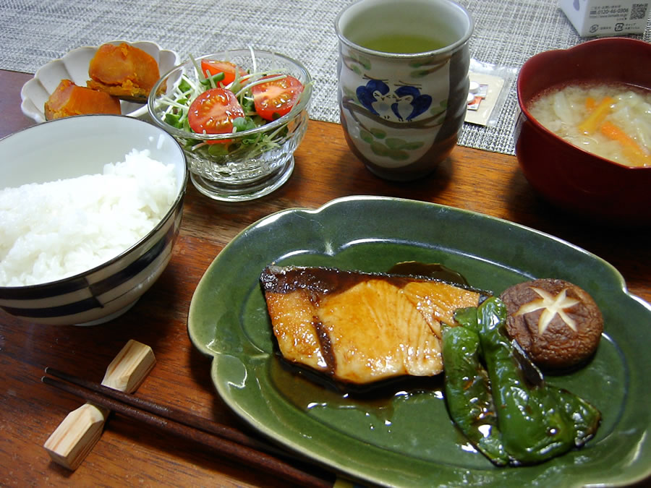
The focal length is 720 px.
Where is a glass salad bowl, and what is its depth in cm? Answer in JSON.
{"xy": [236, 118], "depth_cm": 43.4}
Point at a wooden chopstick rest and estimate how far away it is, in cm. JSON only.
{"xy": [96, 416], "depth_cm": 34.5}
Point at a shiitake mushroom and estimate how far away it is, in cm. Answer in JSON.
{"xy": [553, 322], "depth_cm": 34.6}
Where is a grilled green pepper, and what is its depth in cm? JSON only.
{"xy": [511, 392], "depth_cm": 32.9}
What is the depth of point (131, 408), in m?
0.345
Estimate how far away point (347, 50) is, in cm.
40.1
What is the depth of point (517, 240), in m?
0.393
